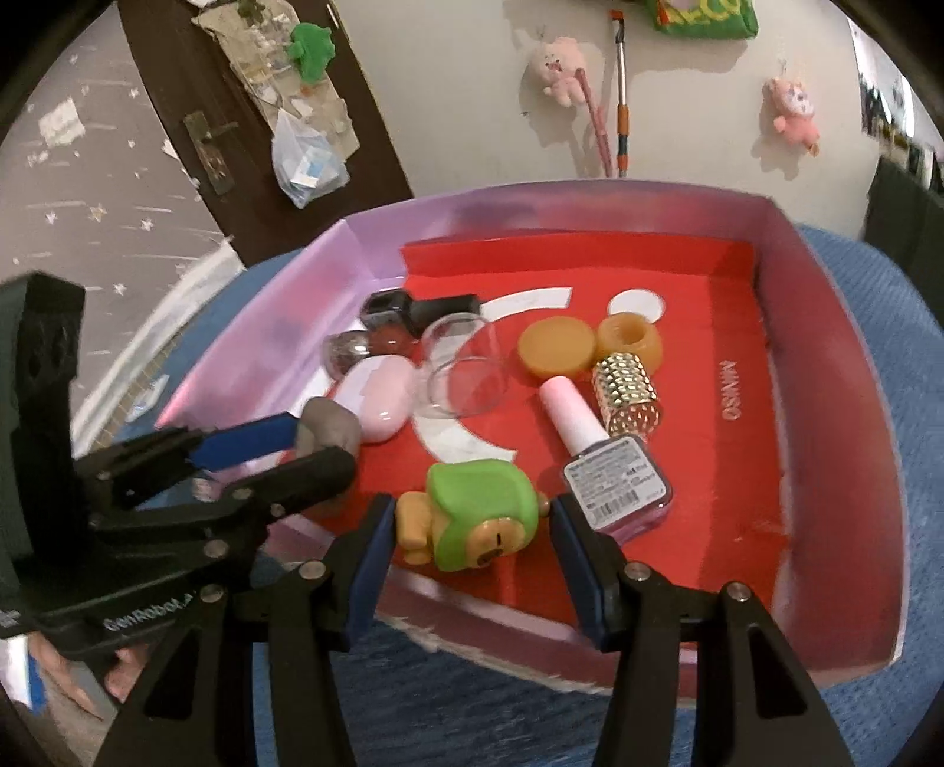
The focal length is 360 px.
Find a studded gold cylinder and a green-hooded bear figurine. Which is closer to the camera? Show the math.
Studded gold cylinder: pixel (631, 408), depth ≈ 13.6 cm
Green-hooded bear figurine: pixel (477, 512), depth ≈ 10.4 cm
Comparison: 10.4 < 13.6
Closer: green-hooded bear figurine
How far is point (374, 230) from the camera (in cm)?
26.2
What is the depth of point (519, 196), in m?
0.201
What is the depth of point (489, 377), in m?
0.186
